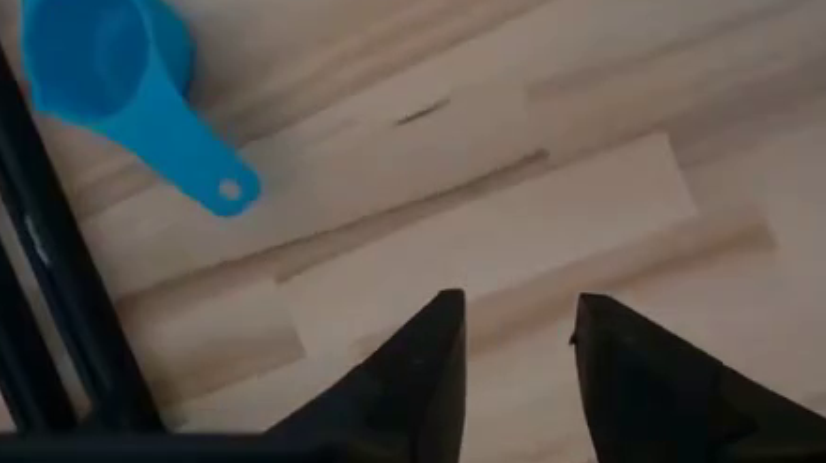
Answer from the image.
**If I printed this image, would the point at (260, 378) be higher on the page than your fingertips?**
No.

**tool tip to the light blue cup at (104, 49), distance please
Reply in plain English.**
298 mm away.

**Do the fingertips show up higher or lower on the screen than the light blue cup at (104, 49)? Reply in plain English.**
The fingertips are lower in the image.

